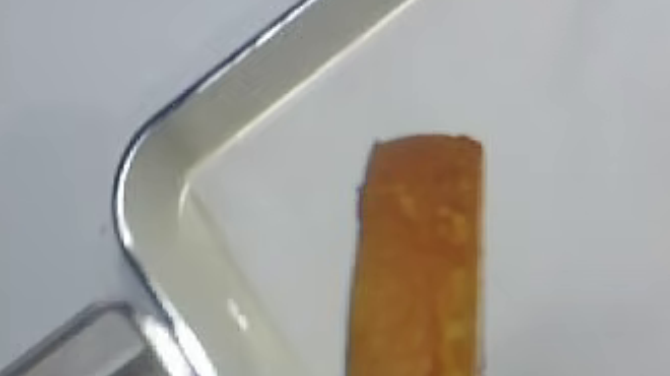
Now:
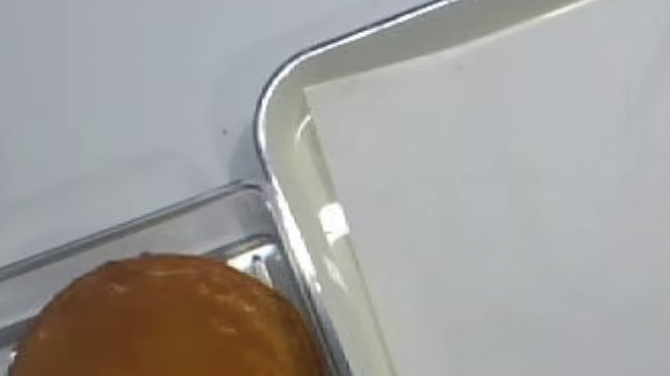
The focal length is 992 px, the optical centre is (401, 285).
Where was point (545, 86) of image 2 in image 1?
[435, 80]
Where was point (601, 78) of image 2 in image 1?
[499, 51]
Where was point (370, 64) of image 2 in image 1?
[231, 114]
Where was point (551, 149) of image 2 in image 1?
hidden
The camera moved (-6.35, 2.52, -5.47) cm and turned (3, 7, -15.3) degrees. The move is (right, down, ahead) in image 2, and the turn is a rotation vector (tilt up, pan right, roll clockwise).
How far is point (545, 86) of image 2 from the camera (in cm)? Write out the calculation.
In image 1: (435, 80)
Lens distortion: small
With the camera's turn undone = (435, 80) rotated by (-3, -7, 15.3) degrees = (361, 133)
Shift in x = 361 - 545 = -184 px
Pixels from centre = 361 - 401 = -40 px
Depth = (focal length × move right - pixels from centre × move ahead) / shift = (992 × (-6.35) - (-40) × (-5.47)) / (-184) = (-6299.2 - 218.8) / (-184) = -6518 / (-184) = 35.4 cm
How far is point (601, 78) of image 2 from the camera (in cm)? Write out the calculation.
In image 1: (499, 51)
Lens distortion: small
With the camera's turn undone = (499, 51) rotated by (-3, -7, 15.3) degrees = (429, 124)
Shift in x = 429 - 601 = -172 px
Pixels from centre = 429 - 401 = 28 px
Depth = (focal length × move right - pixels from centre × move ahead) / shift = (992 × (-6.35) - 28 × (-5.47)) / (-172) = (-6299.2 - (-153.16)) / (-172) = -6146.04 / (-172) = 35.7 cm
